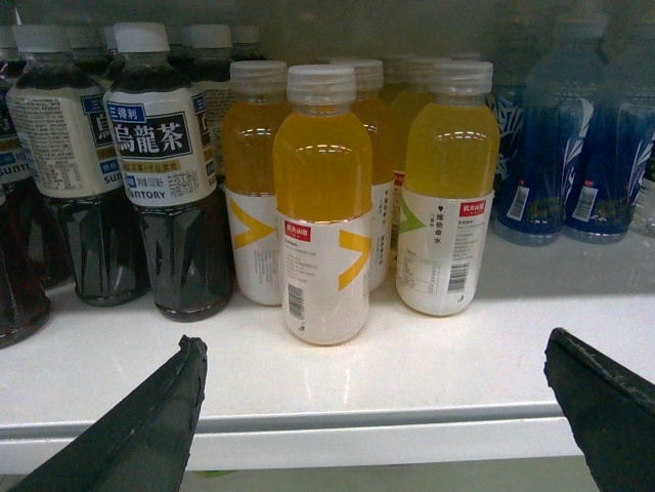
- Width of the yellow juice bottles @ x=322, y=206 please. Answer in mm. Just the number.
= 60
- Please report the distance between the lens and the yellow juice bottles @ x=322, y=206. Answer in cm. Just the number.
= 24.4
